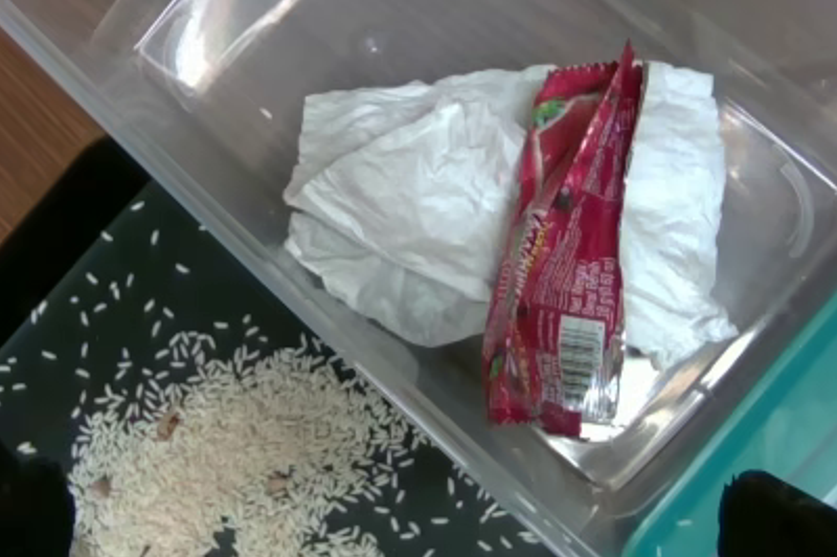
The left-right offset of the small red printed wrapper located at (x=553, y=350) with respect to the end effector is 5 cm to the right.
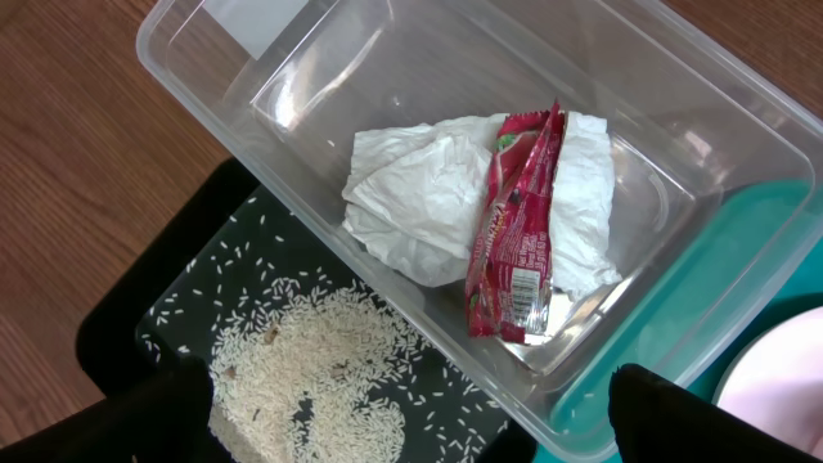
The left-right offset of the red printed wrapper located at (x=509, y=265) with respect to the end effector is 6 cm to the right.
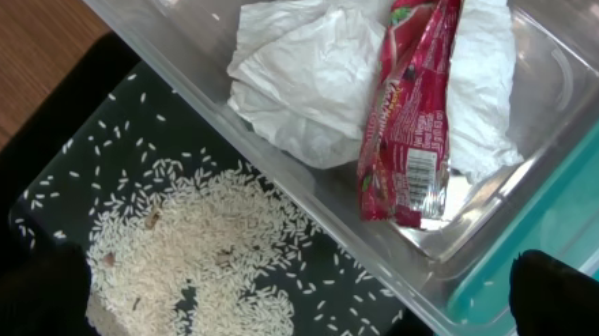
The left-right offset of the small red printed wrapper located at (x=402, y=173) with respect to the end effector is 5 cm to the right.
